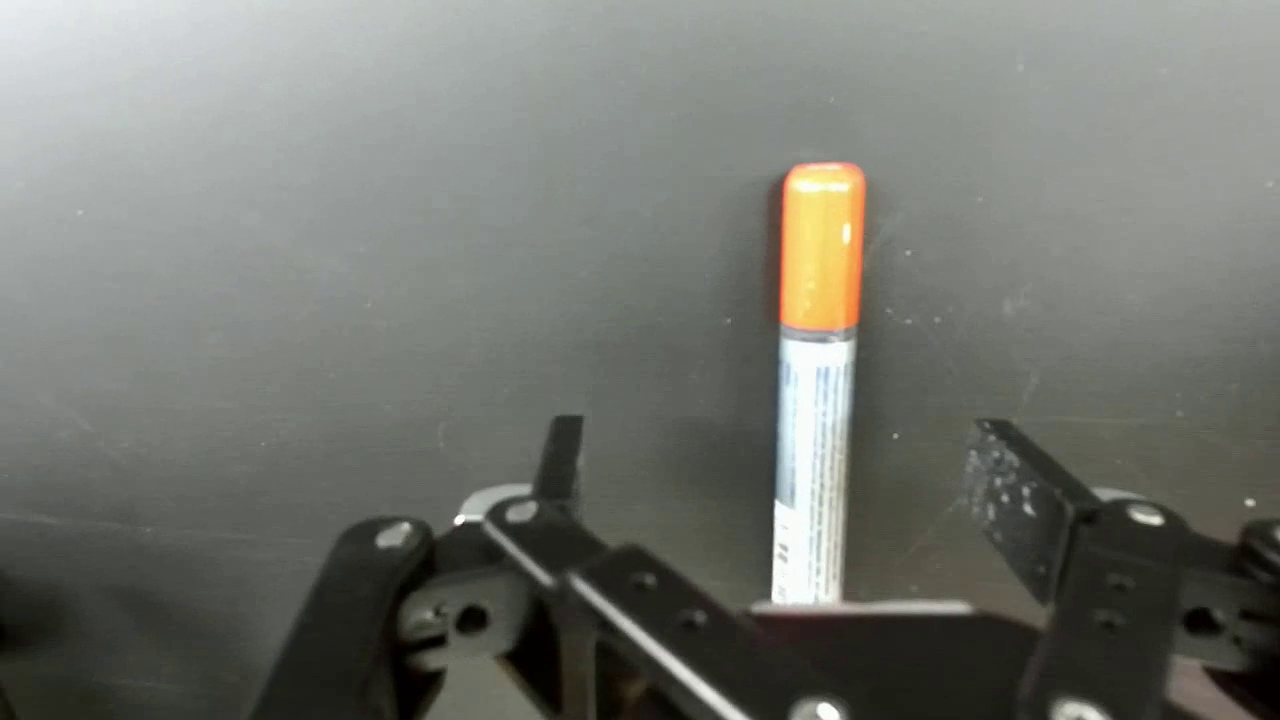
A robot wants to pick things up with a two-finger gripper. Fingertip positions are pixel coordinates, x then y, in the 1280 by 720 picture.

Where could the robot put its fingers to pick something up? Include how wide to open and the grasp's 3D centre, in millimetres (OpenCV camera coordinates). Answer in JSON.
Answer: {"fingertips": [[734, 399], [892, 395]], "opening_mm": 40, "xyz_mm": [43, 9, 188]}

